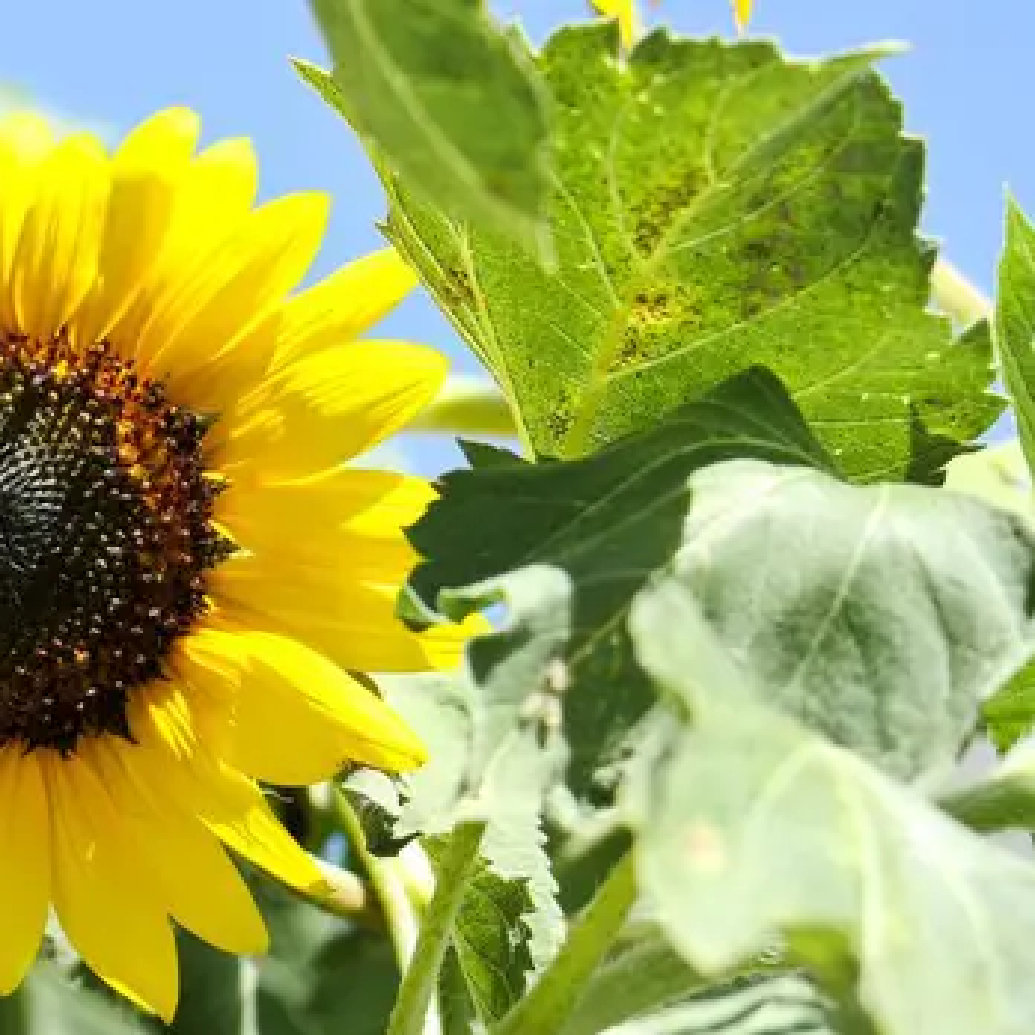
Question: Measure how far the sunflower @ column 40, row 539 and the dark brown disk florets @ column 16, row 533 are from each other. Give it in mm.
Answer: 4

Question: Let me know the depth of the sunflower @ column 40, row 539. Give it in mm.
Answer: 600

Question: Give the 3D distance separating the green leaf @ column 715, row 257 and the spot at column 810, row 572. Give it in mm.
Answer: 51

